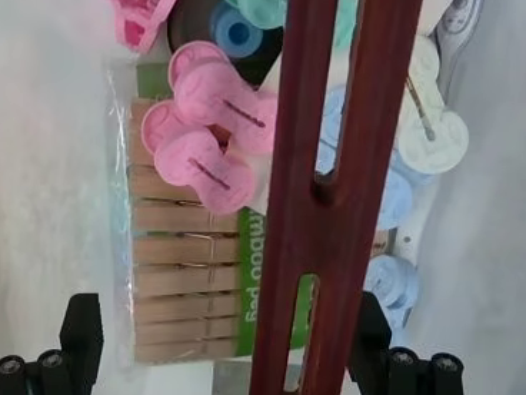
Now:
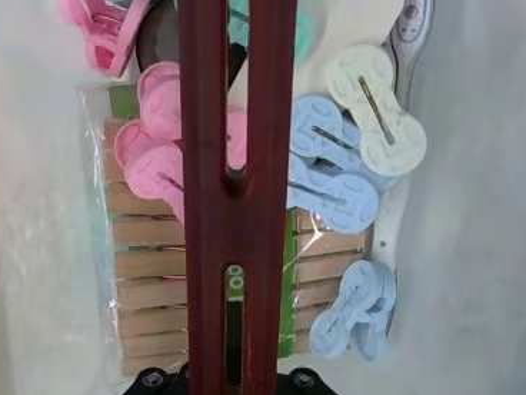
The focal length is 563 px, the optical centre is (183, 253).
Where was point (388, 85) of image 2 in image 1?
[433, 78]
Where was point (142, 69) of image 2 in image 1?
[173, 47]
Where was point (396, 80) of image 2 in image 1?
[439, 74]
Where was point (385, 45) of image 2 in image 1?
[431, 36]
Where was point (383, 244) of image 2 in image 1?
[408, 239]
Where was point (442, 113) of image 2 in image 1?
[479, 108]
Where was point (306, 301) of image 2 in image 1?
hidden
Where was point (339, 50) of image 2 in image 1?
hidden
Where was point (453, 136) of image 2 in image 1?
[489, 132]
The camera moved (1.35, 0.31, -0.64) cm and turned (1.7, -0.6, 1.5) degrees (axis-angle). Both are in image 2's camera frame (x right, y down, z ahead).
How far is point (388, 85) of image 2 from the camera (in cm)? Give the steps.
Same point in image 1: (433, 78)
Lens distortion: small
With the camera's turn undone = (433, 78) rotated by (-1.7, 0.6, -1.5) degrees = (433, 89)
Disparity in x = 433 − 388 = 45 px
Pixels from centre = 433 − 183 = 250 px
Depth = (focal length × move right − pixels from centre × move ahead) / disparity = (563 × 1.35 − 250 × (-0.64)) / 45 = (760.05 − (-160)) / 45 = 920.05 / 45 = 20.4 cm
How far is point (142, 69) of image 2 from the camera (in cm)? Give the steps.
Same point in image 1: (173, 47)
Lens distortion: small
With the camera's turn undone = (173, 47) rotated by (-1.7, 0.6, -1.5) degrees = (174, 66)
Disparity in x = 174 − 142 = 32 px
Pixels from centre = 174 − 183 = -9 px
Depth = (focal length × move right − pixels from centre × move ahead) / disparity = (563 × 1.35 − (-9) × (-0.64)) / 32 = (760.05 − 5.76) / 32 = 754.29 / 32 = 23.6 cm
